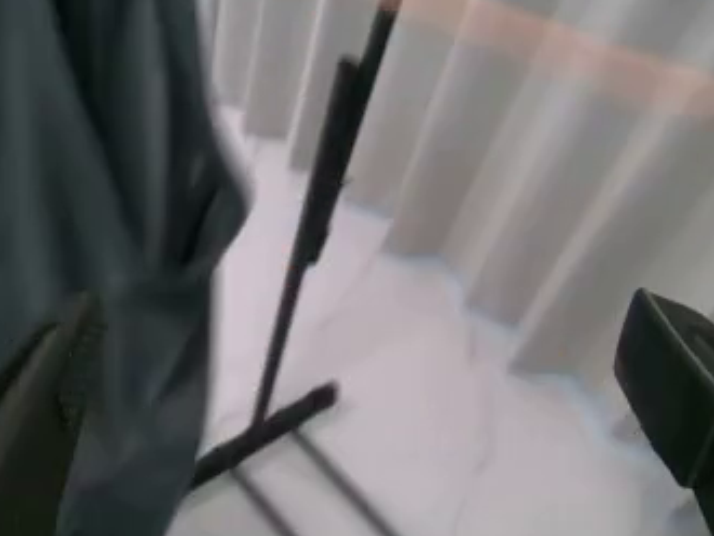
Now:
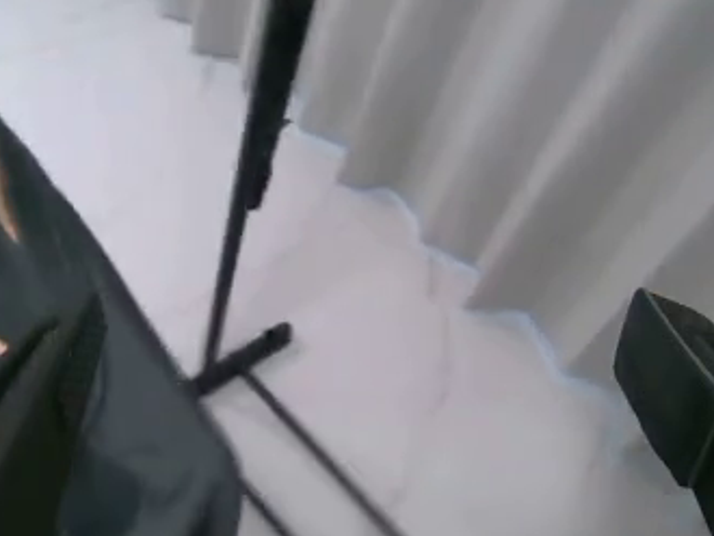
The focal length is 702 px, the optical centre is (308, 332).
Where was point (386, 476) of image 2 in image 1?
[433, 535]
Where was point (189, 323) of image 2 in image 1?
[242, 377]
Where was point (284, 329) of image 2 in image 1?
[331, 388]
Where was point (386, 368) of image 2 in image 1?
[431, 428]
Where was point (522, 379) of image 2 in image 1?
[567, 442]
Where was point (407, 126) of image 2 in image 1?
[449, 197]
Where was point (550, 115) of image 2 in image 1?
[589, 184]
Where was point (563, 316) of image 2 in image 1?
[607, 380]
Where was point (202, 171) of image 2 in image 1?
[252, 239]
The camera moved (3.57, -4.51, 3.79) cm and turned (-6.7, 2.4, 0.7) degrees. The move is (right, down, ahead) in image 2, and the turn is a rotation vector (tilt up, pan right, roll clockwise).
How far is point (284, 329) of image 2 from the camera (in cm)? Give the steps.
Match in image 1: (331, 388)
Lens distortion: small
Without the rotation = (331, 388) rotated by (6.7, -2.4, -0.7) degrees = (302, 306)
Parallax in y = 306 - 329 = -23 px
Pixels from centre = 306 - 332 = -26 px
Depth = (focal length * move down - pixels from centre * move ahead) / parallax = (702 * (-4.51) - (-26) * 3.79) / (-23) = (-3166.02 - (-98.54)) / (-23) = -3067.48 / (-23) = 133.4 cm
